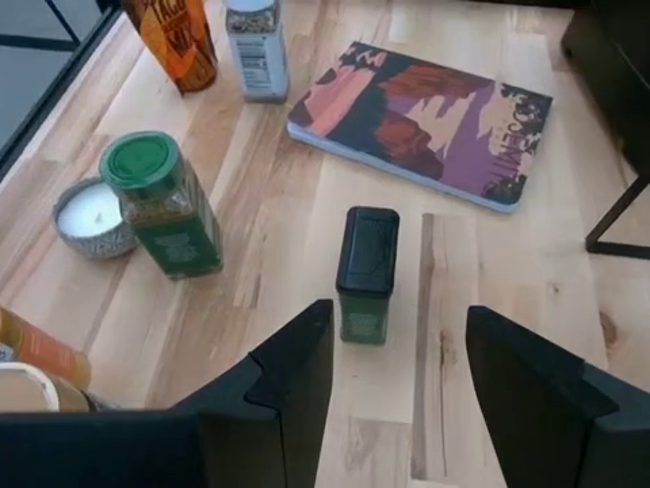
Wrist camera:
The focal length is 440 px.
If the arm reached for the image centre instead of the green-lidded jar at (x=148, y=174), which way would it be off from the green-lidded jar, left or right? right
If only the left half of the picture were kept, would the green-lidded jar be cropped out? no
